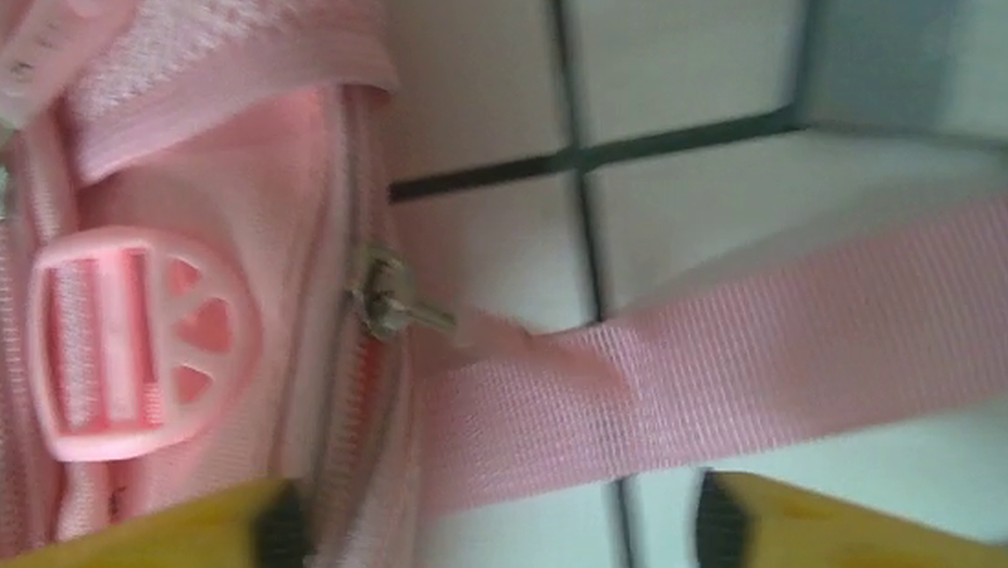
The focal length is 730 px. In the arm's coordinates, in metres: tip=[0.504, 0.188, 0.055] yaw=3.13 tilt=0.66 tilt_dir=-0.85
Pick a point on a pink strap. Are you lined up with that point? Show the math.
Pink strap: at (946, 313)
Going straight down, the gripper lands at: (597, 443)
Offset right in the picture: about 0.053 m
Offset up in the picture: about 0.024 m
Picture right, in the arm's axes = (cos(yaw), sin(yaw)) = (cos(3.13), sin(3.13)) = (-1.000, 0.012)
Picture up, in the arm's axes = (-sin(yaw), cos(yaw)) = (-0.012, -1.000)
Move = offset right * picture right + offset up * picture up = 0.053 * (-1.000, 0.012) + 0.024 * (-0.012, -1.000) = (-0.053, -0.023) m
Target = tip + move = (0.504, 0.188) + (-0.053, -0.023) = (0.451, 0.165) m
Length of the move = sqrt((-0.053)^2 + (-0.023)^2) = 0.058 m
Lined up (within 0.02 m)? 0.058 >= 0.02, so no
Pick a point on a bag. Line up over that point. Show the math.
Bag: at (155, 285)
Going straight down, the gripper lands at: (597, 443)
Offset right in the picture: about -0.050 m
Offset up in the picture: about 0.029 m
Picture right, in the arm's axes = (cos(yaw), sin(yaw)) = (cos(3.13), sin(3.13)) = (-1.000, 0.012)
Picture up, in the arm's axes = (-sin(yaw), cos(yaw)) = (-0.012, -1.000)
Move = offset right * picture right + offset up * picture up = -0.050 * (-1.000, 0.012) + 0.029 * (-0.012, -1.000) = (0.050, -0.030) m
Target = tip + move = (0.504, 0.188) + (0.050, -0.030) = (0.554, 0.158) m
Length of the move = sqrt(0.050^2 + (-0.030)^2) = 0.058 m
Already lined up (within 0.02 m)? 0.058 >= 0.02, so no
